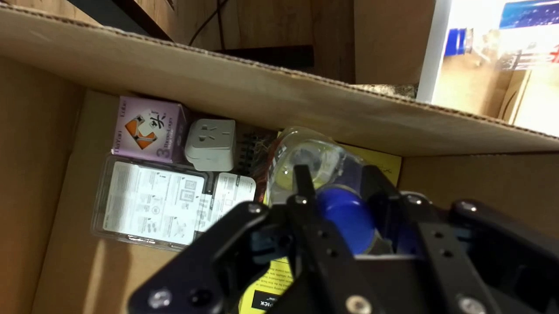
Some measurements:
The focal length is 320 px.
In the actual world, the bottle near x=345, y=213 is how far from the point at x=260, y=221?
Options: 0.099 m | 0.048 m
0.048 m
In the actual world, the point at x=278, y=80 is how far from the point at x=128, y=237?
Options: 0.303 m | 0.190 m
0.303 m
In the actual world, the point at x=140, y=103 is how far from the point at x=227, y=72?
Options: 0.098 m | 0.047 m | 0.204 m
0.204 m
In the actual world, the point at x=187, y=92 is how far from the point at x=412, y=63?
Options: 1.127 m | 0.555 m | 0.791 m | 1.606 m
0.555 m
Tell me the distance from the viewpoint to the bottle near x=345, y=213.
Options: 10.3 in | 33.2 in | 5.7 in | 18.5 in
5.7 in
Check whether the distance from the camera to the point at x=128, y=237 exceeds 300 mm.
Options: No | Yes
Yes
